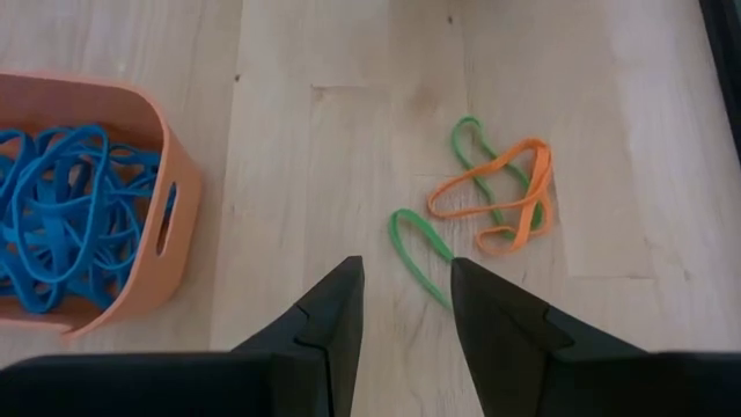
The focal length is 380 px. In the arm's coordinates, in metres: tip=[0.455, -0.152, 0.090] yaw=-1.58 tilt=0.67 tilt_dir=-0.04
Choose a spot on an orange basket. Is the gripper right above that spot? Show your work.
Orange basket: pixel (44, 102)
Spot straight below the gripper: (387, 298)
Gap right in the picture ≈ -0.160 m
Gap up in the picture ≈ 0.084 m
Picture right, in the arm's axes = (cos(yaw), sin(yaw)) = (cos(-1.58), sin(-1.58)) = (-0.009, -1.000)
Picture up, in the arm's axes = (-sin(yaw), cos(yaw)) = (1.000, -0.009)
Move = gap right * picture right + gap up * picture up = -0.160 * (-0.009, -1.000) + 0.084 * (1.000, -0.009) = (0.085, 0.159) m
New position = tip + move = (0.455, -0.152) + (0.085, 0.159) = (0.540, 0.007) m
Length of the move = sqrt(0.085^2 + 0.159^2) = 0.180 m
Lined up (within 0.02 m)? 0.180 >= 0.02, so no
